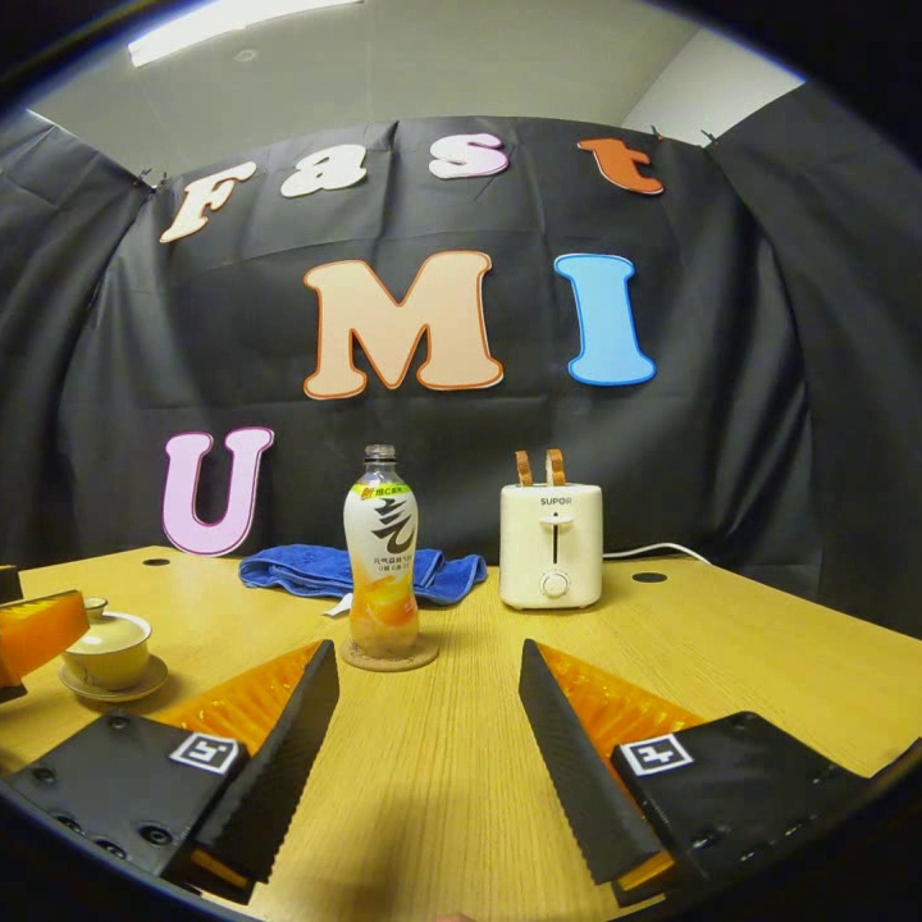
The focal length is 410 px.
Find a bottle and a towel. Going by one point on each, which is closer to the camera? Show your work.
Bottle: at (382, 510), depth ≈ 31.0 cm
Towel: at (309, 567), depth ≈ 55.0 cm
Comparison: 31.0 < 55.0
Closer: bottle
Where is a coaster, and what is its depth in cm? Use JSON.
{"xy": [421, 655], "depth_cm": 33.3}
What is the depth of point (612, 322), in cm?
61.6
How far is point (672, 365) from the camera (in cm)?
59.5
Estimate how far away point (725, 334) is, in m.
0.563
